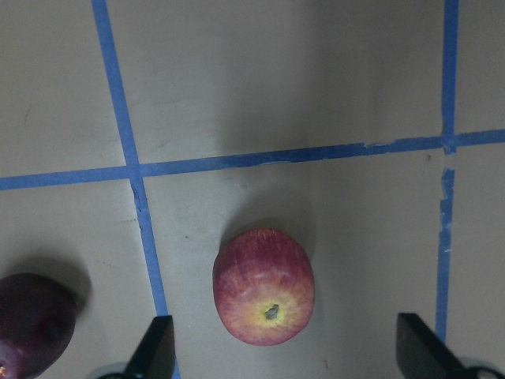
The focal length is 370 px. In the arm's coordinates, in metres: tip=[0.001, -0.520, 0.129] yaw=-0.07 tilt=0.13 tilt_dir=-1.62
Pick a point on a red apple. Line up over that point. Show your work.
Red apple: pixel (262, 274)
Where the gripper would land: (272, 235)
Gap right in the picture ≈ -0.008 m
Gap up in the picture ≈ -0.016 m
Picture right, in the arm's axes = (cos(yaw), sin(yaw)) = (cos(-0.07), sin(-0.07)) = (0.998, -0.070)
Picture up, in the arm's axes = (-sin(yaw), cos(yaw)) = (0.070, 0.998)
Move = gap right × picture right + gap up × picture up = -0.008 × (0.998, -0.070) + (-0.016) × (0.070, 0.998) = (-0.009, -0.015) m
Target = tip + move = (0.001, -0.520) + (-0.009, -0.015) = (-0.008, -0.535) m
Length of the move = √((-0.009)² + (-0.015)²) = 0.017 m
Lined up before the move (within 0.02 m)? 0.017 < 0.02, so yes
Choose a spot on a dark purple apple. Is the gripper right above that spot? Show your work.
Dark purple apple: pixel (37, 307)
Where the gripper would land: (272, 235)
Gap right in the picture ≈ -0.169 m
Gap up in the picture ≈ -0.046 m
Picture right, in the arm's axes = (cos(yaw), sin(yaw)) = (cos(-0.07), sin(-0.07)) = (0.998, -0.070)
Picture up, in the arm's axes = (-sin(yaw), cos(yaw)) = (0.070, 0.998)
Move = gap right × picture right + gap up × picture up = -0.169 × (0.998, -0.070) + (-0.046) × (0.070, 0.998) = (-0.172, -0.034) m
Target = tip + move = (0.001, -0.520) + (-0.172, -0.034) = (-0.171, -0.554) m
Length of the move = √((-0.172)² + (-0.034)²) = 0.175 m
Lined up (within 0.02 m)? 0.175 ≥ 0.02, so no
